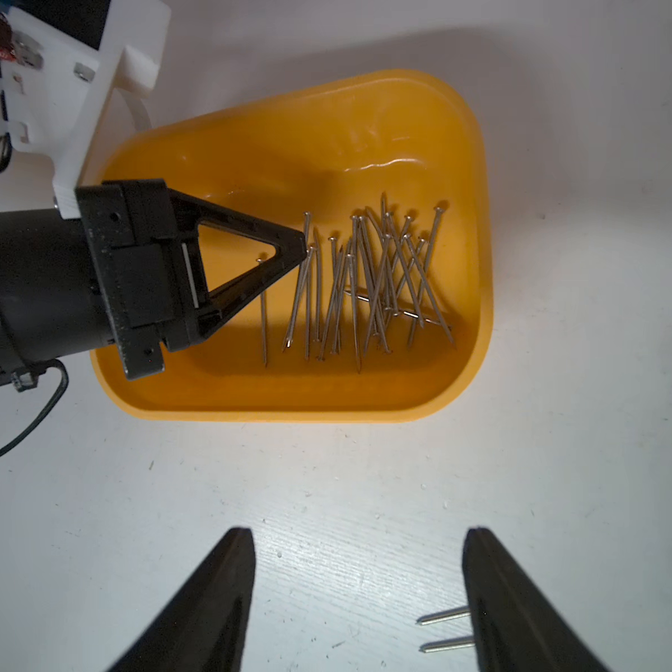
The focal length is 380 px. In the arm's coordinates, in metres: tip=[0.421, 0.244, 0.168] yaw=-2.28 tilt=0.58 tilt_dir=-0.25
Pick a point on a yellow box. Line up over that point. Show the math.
Yellow box: pixel (327, 145)
Where the gripper would land: (425, 429)
Offset right in the picture ≈ -0.057 m
Offset up in the picture ≈ 0.167 m
Picture right, in the arm's axes = (cos(yaw), sin(yaw)) = (cos(-2.28), sin(-2.28)) = (-0.651, -0.759)
Picture up, in the arm's axes = (-sin(yaw), cos(yaw)) = (0.759, -0.651)
Move = offset right × picture right + offset up × picture up = -0.057 × (-0.651, -0.759) + 0.167 × (0.759, -0.651) = (0.164, -0.065) m
Target = tip + move = (0.421, 0.244) + (0.164, -0.065) = (0.585, 0.179) m
Distance to move = √(0.164² + (-0.065)²) = 0.176 m
Lined up already (within 0.02 m)? 0.176 ≥ 0.02, so no
